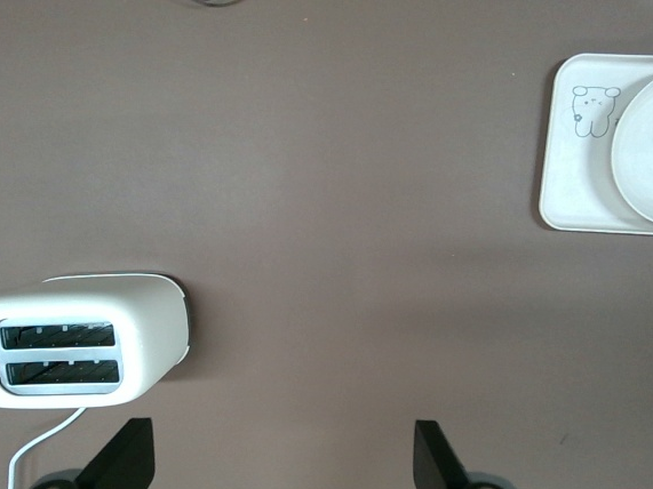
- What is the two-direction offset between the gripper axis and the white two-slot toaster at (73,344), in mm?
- Shift 262 mm left and 42 mm down.
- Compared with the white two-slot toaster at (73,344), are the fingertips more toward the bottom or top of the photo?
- The fingertips are closer to the bottom edge than the white two-slot toaster at (73,344).
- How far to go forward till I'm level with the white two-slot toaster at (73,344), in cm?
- Close to 33.7 cm.
